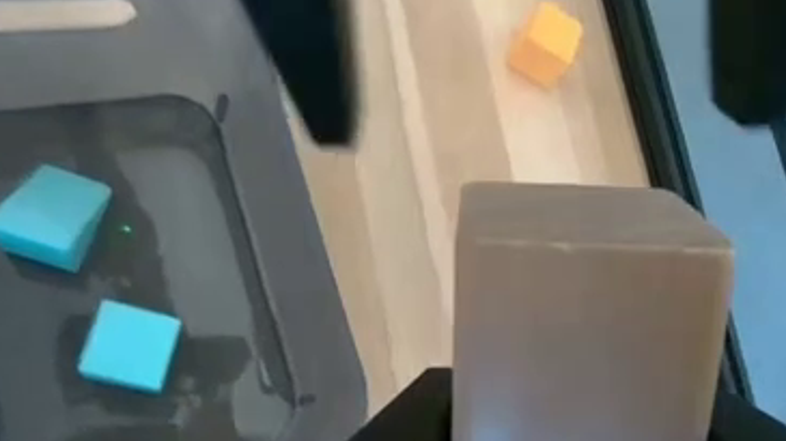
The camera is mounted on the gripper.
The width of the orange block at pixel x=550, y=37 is 33 millimeters.
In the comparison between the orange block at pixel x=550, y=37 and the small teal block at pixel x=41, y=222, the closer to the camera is the small teal block.
